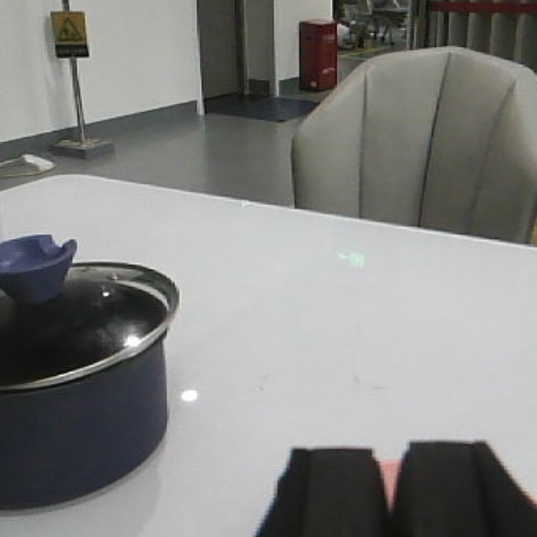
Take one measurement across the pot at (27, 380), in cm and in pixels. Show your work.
True span ≈ 17.0 cm
Opposite edges: (11, 507), (37, 235)
Span in the image = sqrt((37 - 11)^2 + (507 - 235)^2) = 273 px
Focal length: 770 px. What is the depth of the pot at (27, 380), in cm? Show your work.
Depth = focal length * true span / span in the image = 770 * 17.0 / 273 = 47.9 cm
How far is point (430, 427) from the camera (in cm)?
57.1
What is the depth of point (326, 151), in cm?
145.3
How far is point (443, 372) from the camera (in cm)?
64.8
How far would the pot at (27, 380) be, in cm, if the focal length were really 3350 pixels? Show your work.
Depth = focal length * true span / span in the image = 3350 * 17.0 / 273 = 208.6 cm
